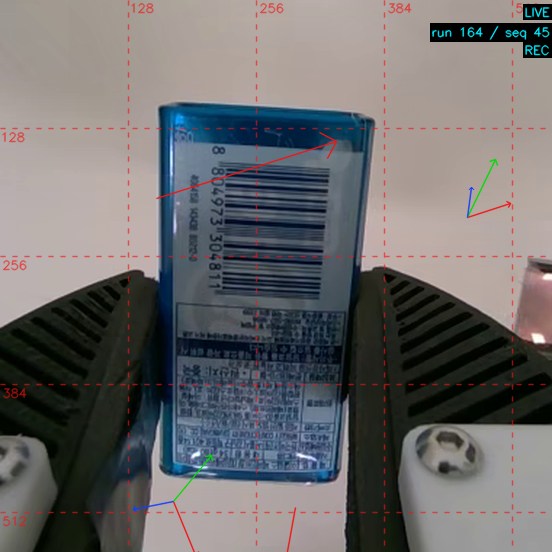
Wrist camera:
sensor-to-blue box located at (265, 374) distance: 11.7 centimetres
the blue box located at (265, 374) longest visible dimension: 7.8 centimetres
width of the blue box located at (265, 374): 3.8 centimetres
